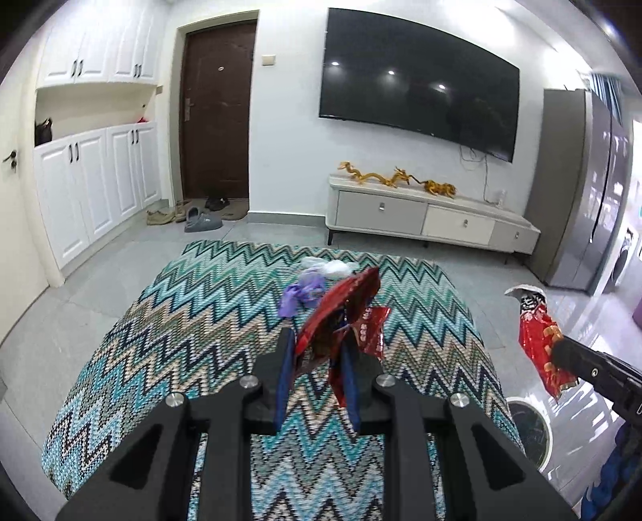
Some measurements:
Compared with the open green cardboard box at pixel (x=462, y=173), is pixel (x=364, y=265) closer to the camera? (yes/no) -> There isn't an open green cardboard box in this view.
Is a zigzag rug in the frame? (yes/no) -> yes
low TV cabinet visible? (yes/no) -> yes
